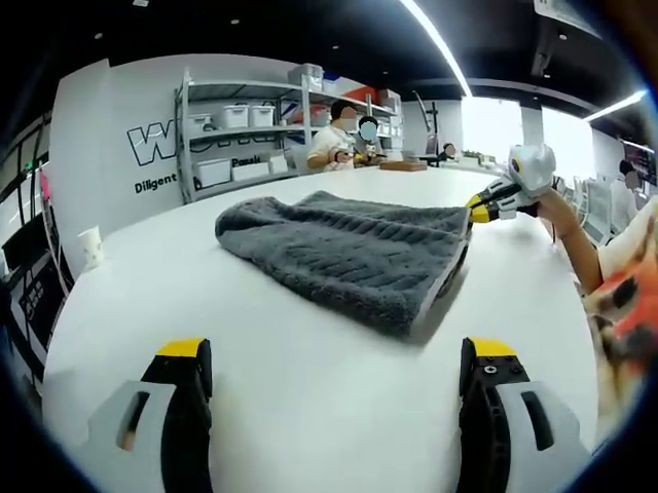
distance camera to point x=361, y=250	0.22 meters
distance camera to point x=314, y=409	0.09 meters
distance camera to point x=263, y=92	2.15 meters
